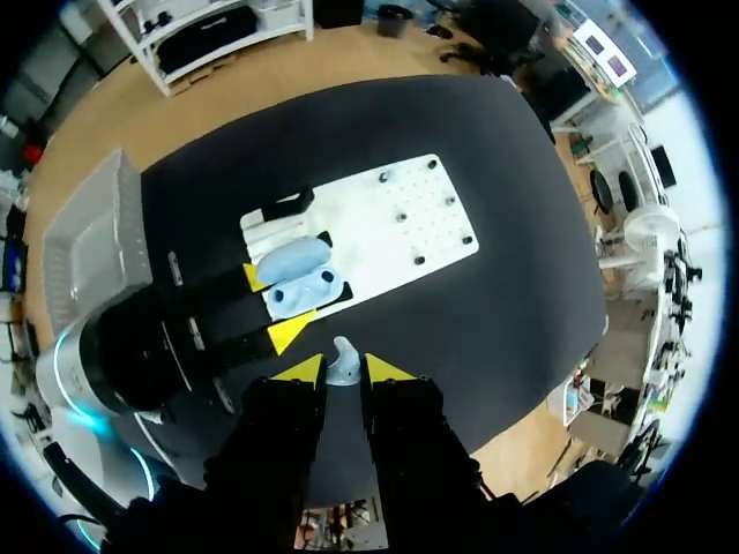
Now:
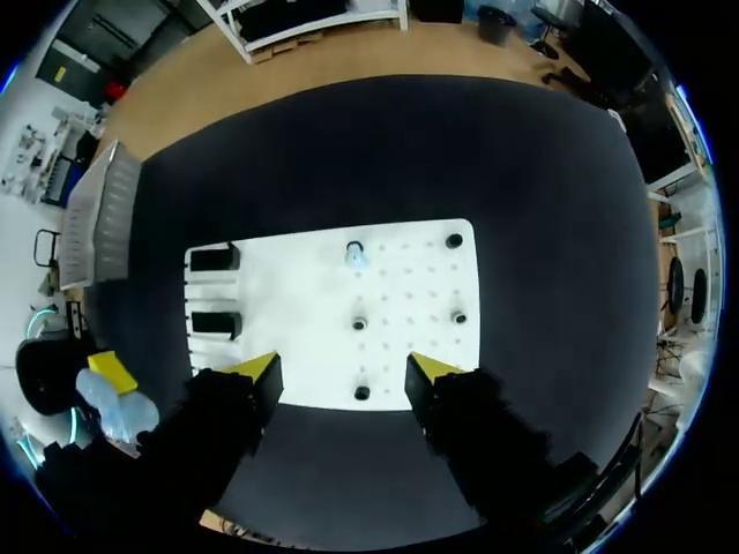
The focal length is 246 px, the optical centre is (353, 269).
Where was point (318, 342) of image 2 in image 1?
[380, 238]
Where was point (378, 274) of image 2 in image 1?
[399, 189]
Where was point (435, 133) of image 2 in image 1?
[401, 113]
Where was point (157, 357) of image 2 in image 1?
[219, 335]
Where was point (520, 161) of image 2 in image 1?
[450, 120]
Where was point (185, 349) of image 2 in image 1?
[257, 304]
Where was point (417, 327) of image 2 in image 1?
[431, 212]
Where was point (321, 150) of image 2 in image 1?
[337, 130]
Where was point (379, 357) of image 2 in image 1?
[419, 235]
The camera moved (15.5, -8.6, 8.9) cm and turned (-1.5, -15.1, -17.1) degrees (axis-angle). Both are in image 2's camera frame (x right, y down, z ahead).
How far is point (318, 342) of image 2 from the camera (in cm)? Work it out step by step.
Same point in image 1: (380, 238)
Lens distortion: small
With the camera's turn undone = (380, 238) rotated by (1.5, 15.1, 17.1) degrees = (458, 249)
Disparity in x = 458 - 318 = 140 px
Pixels from centre = 458 - 353 = 105 px
Depth = (focal length * move right - pixels from centre * move ahead) / disparity = (246 * 15.5 - 105 * 8.9) / 140 = (3813 - 934.5) / 140 = 2878.5 / 140 = 20.6 cm
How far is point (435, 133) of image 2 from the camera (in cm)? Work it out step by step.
Same point in image 1: (401, 113)
Lens distortion: too large to triangulate
Estimated depth ≈ 20.3 cm
